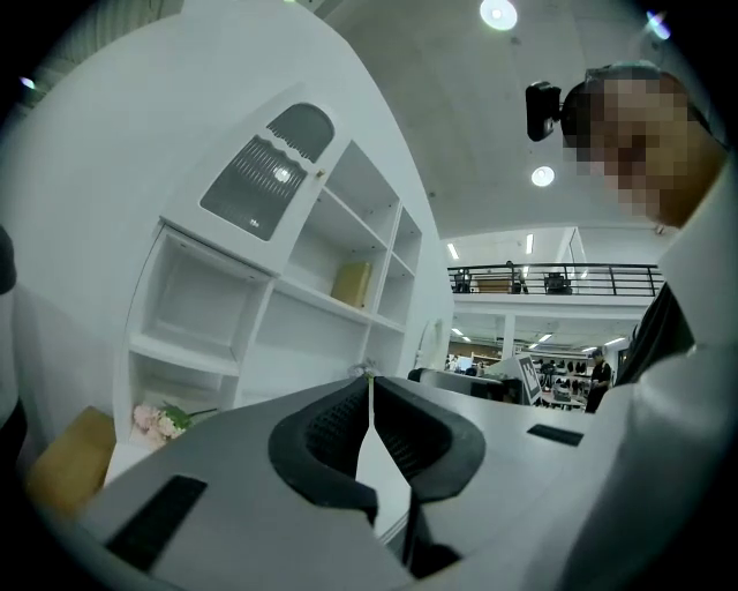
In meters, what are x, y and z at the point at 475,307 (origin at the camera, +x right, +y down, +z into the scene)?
(2.689, 0.347, 3.966)

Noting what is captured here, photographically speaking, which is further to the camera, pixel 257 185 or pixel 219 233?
pixel 257 185

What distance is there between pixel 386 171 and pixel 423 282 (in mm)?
1051

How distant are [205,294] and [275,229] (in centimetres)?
35.0

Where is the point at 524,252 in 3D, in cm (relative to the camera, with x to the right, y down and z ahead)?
(552.1, -147.9, 488.6)

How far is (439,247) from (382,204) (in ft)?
4.627

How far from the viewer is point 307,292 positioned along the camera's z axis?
50.8 centimetres

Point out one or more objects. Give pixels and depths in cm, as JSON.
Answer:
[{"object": "door", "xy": [266, 173], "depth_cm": 36.2}]

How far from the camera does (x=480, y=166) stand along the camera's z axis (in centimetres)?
348.6

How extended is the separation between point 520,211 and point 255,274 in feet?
20.484

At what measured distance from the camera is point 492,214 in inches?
168.50

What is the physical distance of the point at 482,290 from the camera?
13.913ft

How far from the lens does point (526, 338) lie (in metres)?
4.143

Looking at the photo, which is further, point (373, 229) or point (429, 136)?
point (429, 136)

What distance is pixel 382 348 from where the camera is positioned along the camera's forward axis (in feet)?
3.169

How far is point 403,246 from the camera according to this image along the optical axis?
1.103 meters

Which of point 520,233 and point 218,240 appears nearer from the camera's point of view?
point 218,240

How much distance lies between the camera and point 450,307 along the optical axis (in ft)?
7.874
